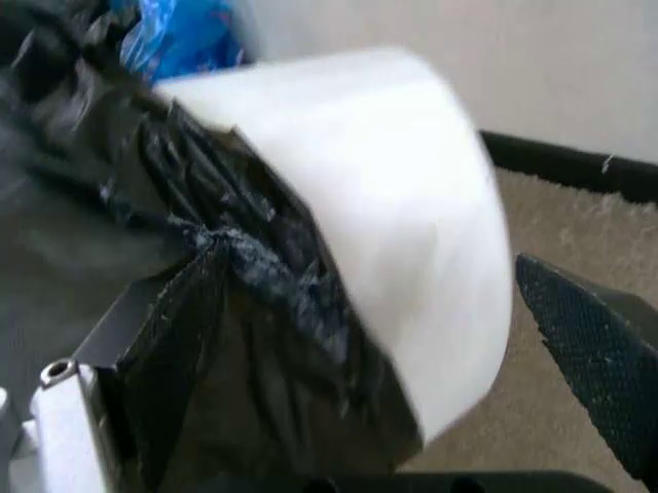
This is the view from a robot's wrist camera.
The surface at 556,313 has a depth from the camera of 0.096 m.
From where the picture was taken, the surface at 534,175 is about 0.504 m away.
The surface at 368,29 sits 0.542 m from the camera.
